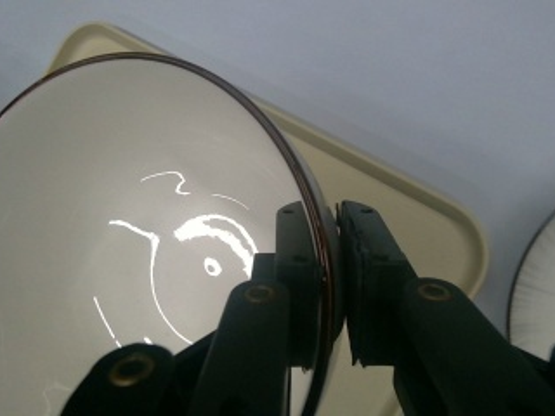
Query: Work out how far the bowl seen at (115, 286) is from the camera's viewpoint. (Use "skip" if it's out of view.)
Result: 156 mm
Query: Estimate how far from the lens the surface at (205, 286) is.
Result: 142 mm
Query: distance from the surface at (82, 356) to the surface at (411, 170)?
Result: 202 mm
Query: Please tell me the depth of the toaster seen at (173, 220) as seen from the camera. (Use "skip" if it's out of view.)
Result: skip
